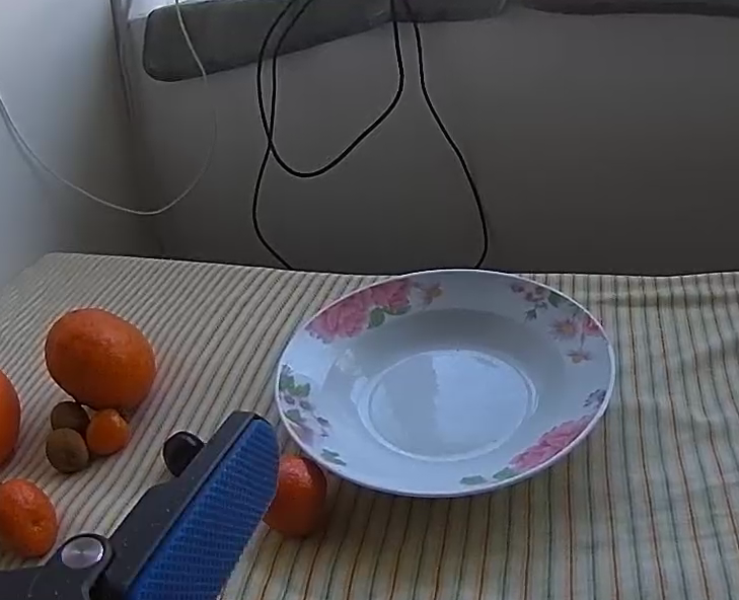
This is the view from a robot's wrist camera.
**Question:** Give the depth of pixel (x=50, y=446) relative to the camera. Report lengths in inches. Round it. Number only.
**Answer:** 13

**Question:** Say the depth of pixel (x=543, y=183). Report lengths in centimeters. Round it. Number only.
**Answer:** 61

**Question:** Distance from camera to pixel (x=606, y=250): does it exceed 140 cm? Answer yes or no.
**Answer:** no

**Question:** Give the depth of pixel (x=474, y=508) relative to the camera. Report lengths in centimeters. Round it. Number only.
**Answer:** 28

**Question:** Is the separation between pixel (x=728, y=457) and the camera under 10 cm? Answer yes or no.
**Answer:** no

